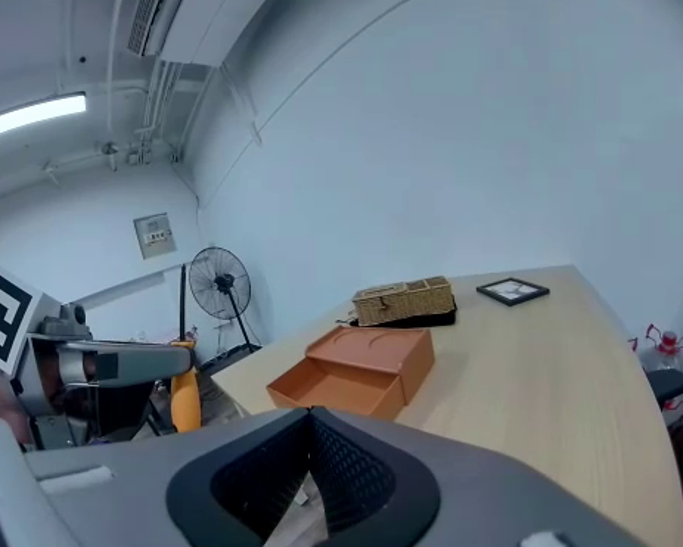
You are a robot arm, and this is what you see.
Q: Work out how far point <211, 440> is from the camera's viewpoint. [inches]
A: ~2in
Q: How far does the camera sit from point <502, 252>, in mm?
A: ~861mm
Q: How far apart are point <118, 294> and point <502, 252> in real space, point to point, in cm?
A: ~352cm
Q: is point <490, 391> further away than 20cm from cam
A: yes
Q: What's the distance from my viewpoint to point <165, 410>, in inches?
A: ~59in
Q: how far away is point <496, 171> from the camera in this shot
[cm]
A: ~80cm
